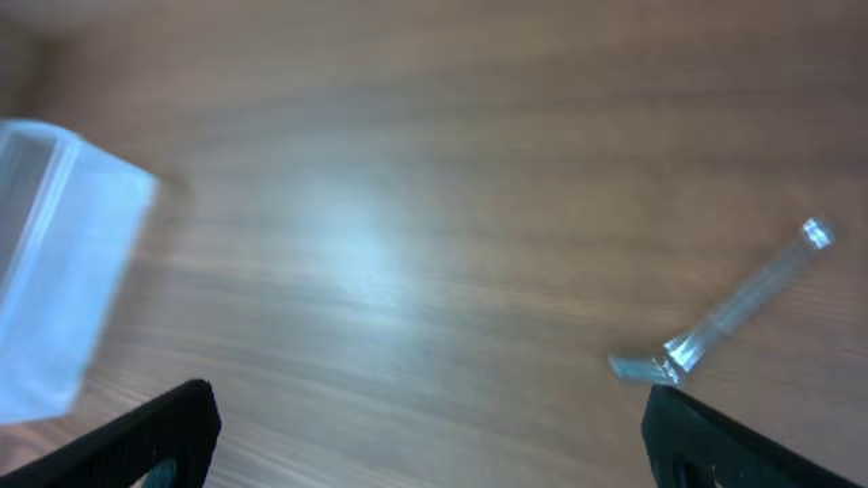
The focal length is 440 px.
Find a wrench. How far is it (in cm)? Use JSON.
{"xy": [661, 368], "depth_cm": 26.0}
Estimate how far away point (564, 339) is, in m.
0.288
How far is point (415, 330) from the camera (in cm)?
33.4
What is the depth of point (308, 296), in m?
0.385
